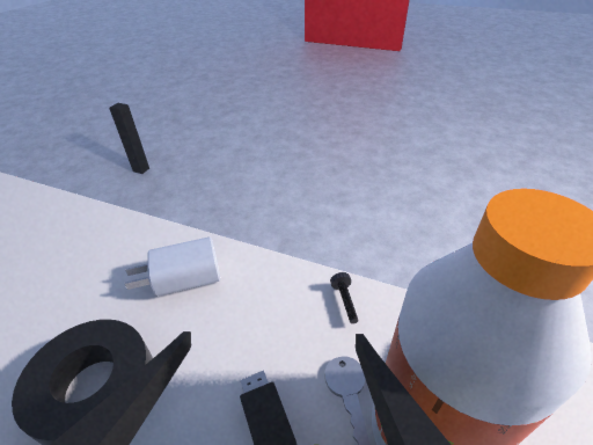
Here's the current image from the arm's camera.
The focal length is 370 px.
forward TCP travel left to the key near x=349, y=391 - 35 mm
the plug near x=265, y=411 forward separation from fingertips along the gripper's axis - 22 mm
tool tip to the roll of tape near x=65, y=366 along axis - 39 mm
